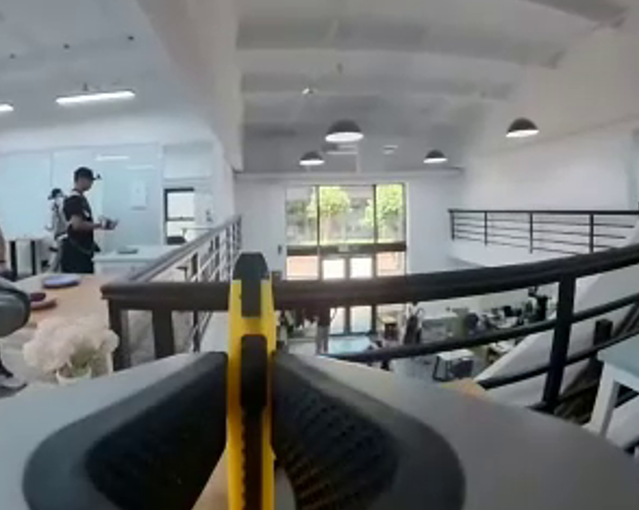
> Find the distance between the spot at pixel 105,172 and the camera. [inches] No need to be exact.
Somewhere near 182 inches.
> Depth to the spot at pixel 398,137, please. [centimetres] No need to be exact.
It's roughly 740 centimetres from the lens.
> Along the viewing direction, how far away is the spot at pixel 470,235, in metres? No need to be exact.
Roughly 7.93 metres from the viewpoint.
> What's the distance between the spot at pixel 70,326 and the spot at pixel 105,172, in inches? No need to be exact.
Straight line: 215 inches.
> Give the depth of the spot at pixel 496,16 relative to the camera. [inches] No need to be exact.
146 inches or so.
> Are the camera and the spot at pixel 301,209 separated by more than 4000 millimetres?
Yes.
